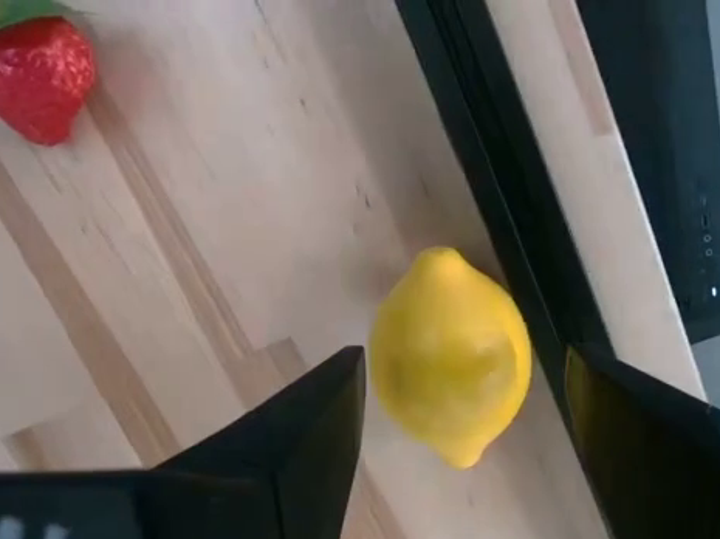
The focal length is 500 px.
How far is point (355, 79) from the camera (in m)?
0.147
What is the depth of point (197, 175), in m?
0.156
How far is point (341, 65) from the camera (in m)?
0.146
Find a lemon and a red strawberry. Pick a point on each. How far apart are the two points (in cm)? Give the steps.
Lemon: at (451, 349), depth ≈ 12.0 cm
Red strawberry: at (20, 67), depth ≈ 12.5 cm
Offset in the image plane ≈ 12.9 cm
Depth offset = 12.5 − 12.0 = 0.5 cm
Distance = √(offset in the image plane² + depth offset²) = √(12.9² + 0.5²) = 12.9 cm
